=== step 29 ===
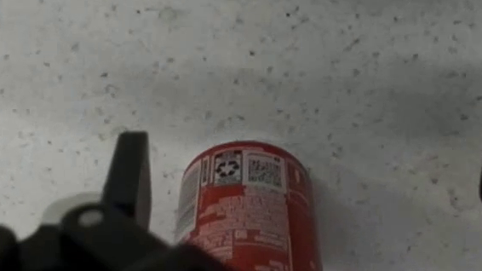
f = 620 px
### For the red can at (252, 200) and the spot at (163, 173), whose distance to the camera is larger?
The spot at (163, 173)

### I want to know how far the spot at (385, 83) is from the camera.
Roughly 246 millimetres

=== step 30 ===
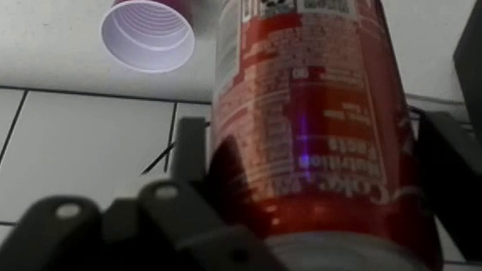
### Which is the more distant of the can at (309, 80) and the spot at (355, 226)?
The can at (309, 80)

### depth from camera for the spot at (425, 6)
Roughly 684 millimetres

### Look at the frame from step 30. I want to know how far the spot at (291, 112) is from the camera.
Roughly 148 millimetres

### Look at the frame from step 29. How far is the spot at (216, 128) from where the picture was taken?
Roughly 260 millimetres

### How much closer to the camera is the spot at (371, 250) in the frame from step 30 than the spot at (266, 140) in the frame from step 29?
133 millimetres

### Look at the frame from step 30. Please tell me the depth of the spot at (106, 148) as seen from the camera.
Roughly 769 millimetres

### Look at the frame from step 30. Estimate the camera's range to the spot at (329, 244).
Roughly 130 millimetres

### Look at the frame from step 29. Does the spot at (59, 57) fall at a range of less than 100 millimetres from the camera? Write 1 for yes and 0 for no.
0

